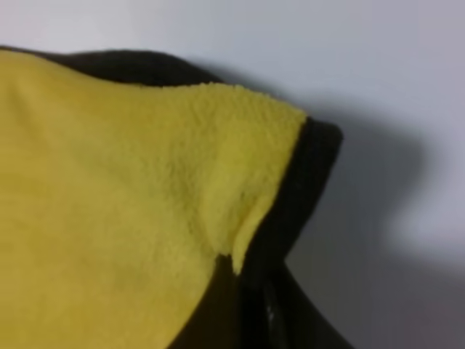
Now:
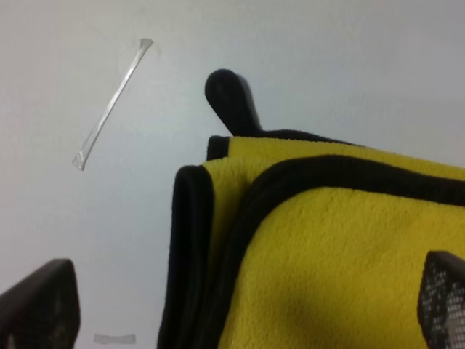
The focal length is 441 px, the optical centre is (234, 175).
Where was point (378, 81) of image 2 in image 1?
out of view
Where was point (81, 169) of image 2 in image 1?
out of view
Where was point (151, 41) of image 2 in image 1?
out of view
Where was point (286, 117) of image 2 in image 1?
out of view
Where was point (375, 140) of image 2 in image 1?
out of view
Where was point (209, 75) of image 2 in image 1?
out of view
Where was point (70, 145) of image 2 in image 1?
out of view
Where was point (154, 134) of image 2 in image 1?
out of view
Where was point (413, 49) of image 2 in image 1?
out of view
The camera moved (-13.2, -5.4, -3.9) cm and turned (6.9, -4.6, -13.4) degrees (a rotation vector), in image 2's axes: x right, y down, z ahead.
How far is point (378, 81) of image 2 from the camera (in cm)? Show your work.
In image 1: out of view, so can't triangulate
Depth ≈ 20.7 cm
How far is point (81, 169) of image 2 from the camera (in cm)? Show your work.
In image 1: out of view, so can't triangulate
Depth ≈ 25.0 cm
